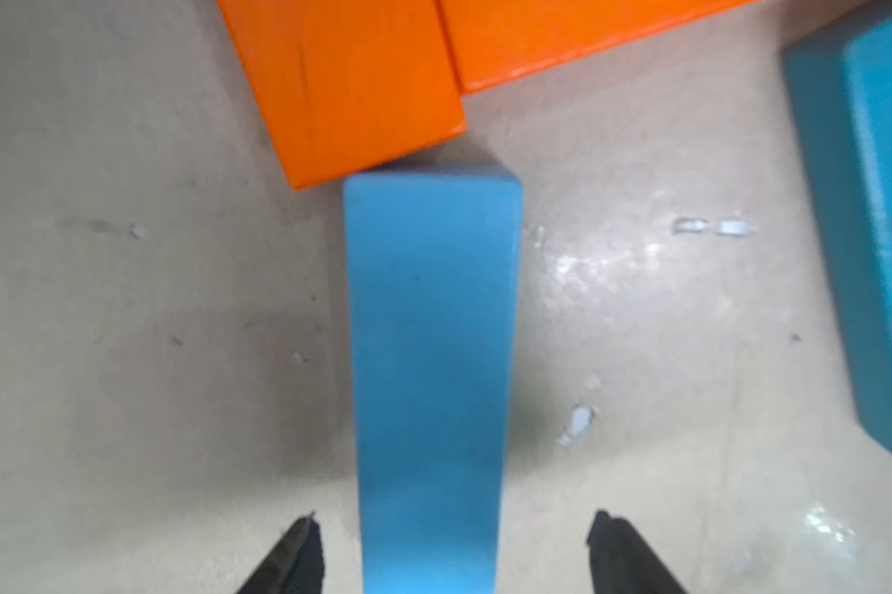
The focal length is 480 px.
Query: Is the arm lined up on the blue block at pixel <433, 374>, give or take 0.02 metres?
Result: no
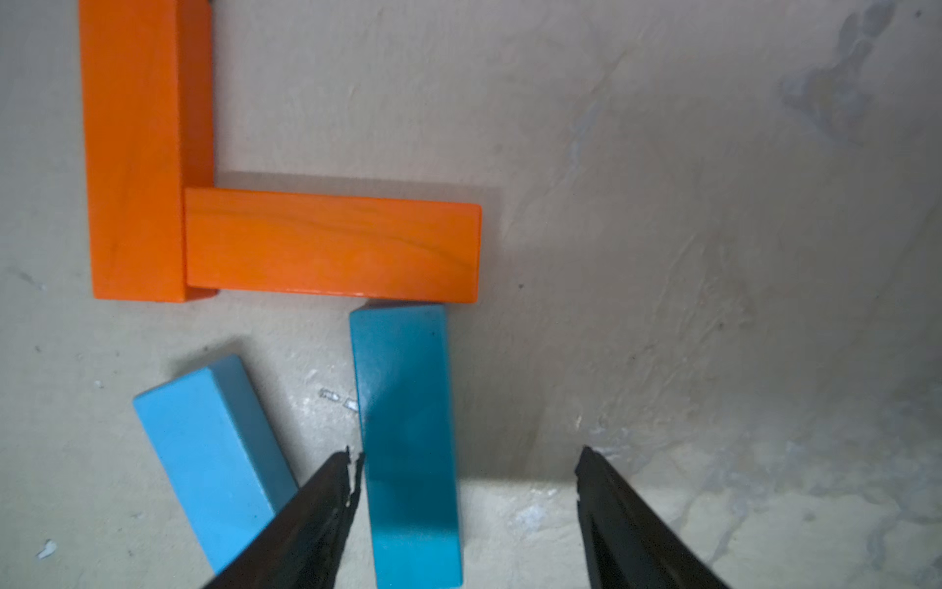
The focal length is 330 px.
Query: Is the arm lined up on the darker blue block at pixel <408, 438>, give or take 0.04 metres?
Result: yes
